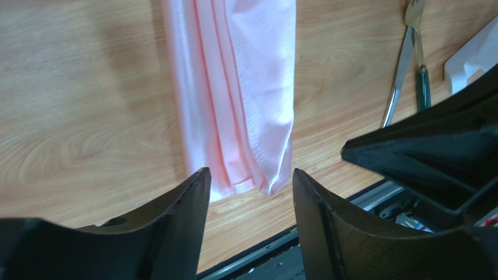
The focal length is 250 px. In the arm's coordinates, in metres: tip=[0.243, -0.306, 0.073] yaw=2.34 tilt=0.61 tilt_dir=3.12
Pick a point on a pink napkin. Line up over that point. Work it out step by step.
Pink napkin: pixel (230, 36)
Going straight down, the gripper lands at: (220, 139)
Offset right in the image ≈ 0.009 m
Offset up in the image ≈ 0.072 m
Image right, in the arm's axes = (cos(yaw), sin(yaw)) = (cos(2.34), sin(2.34)) = (-0.696, 0.718)
Image up, in the arm's axes = (-sin(yaw), cos(yaw)) = (-0.718, -0.696)
Move = offset right * image right + offset up * image up = 0.009 * (-0.696, 0.718) + 0.072 * (-0.718, -0.696) = (-0.058, -0.044) m
Target = tip + move = (0.243, -0.306) + (-0.058, -0.044) = (0.185, -0.350) m
Length of the move = sqrt((-0.058)^2 + (-0.044)^2) = 0.073 m
Lined up before moving (within 0.02 m)? 0.073 >= 0.02, so no
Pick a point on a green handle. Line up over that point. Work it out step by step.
Green handle: pixel (422, 84)
Going straight down, the gripper lands at: (220, 139)
Offset right in the image ≈ 0.243 m
Offset up in the image ≈ 0.018 m
Image right, in the arm's axes = (cos(yaw), sin(yaw)) = (cos(2.34), sin(2.34)) = (-0.696, 0.718)
Image up, in the arm's axes = (-sin(yaw), cos(yaw)) = (-0.718, -0.696)
Move = offset right * image right + offset up * image up = 0.243 * (-0.696, 0.718) + 0.018 * (-0.718, -0.696) = (-0.182, 0.162) m
Target = tip + move = (0.243, -0.306) + (-0.182, 0.162) = (0.061, -0.144) m
Length of the move = sqrt((-0.182)^2 + 0.162^2) = 0.244 m
Lined up before moving (within 0.02 m)? 0.244 >= 0.02, so no
